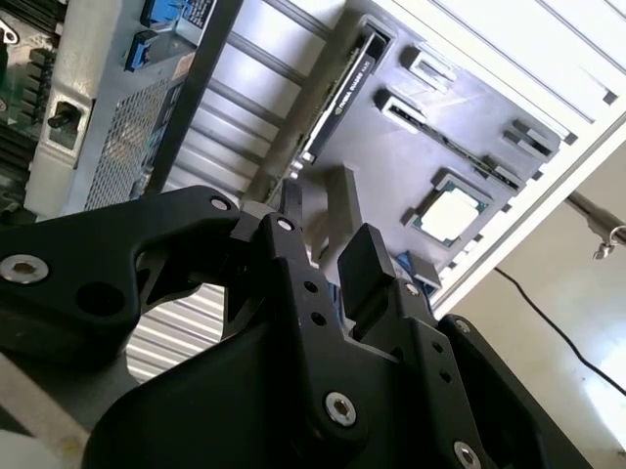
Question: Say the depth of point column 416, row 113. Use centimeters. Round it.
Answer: 30 centimeters.

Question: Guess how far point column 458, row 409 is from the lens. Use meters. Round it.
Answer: 0.08 meters.

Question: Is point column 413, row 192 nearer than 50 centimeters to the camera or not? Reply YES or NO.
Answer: YES.

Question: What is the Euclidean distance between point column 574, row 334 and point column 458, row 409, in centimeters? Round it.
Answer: 190 centimeters.

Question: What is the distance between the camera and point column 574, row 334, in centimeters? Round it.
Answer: 160 centimeters.

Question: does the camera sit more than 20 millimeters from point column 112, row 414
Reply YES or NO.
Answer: YES.

